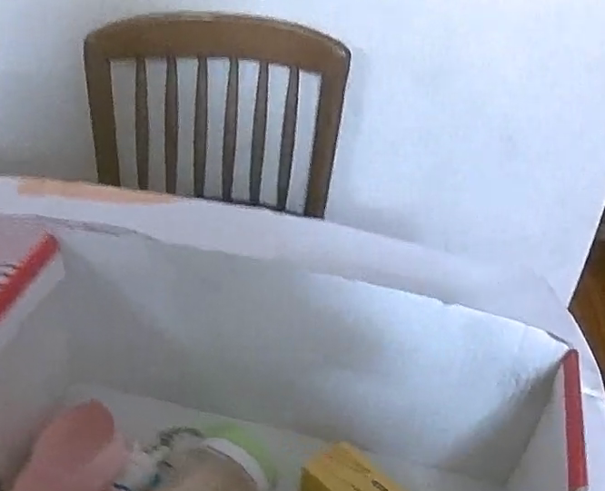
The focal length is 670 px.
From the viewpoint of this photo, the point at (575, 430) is 0.274m away.
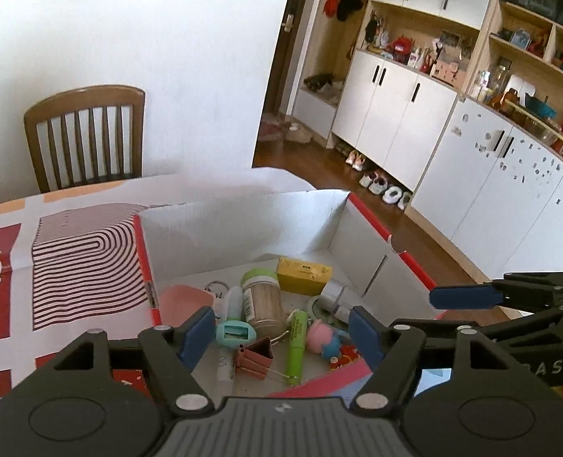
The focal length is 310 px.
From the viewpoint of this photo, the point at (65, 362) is 0.068m away.
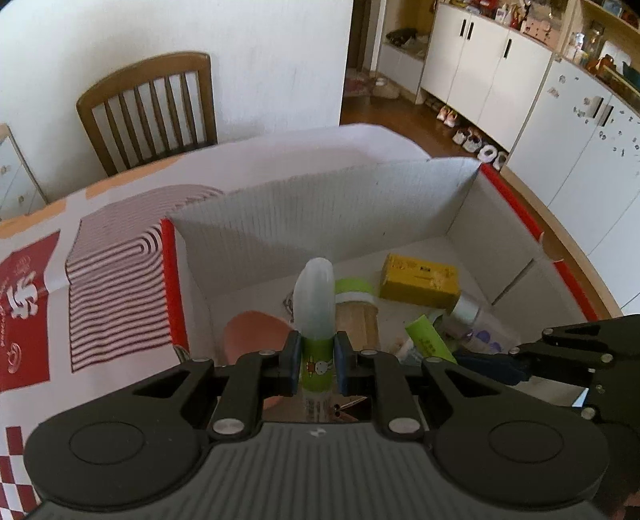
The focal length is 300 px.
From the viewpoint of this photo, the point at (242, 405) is 0.069m away.
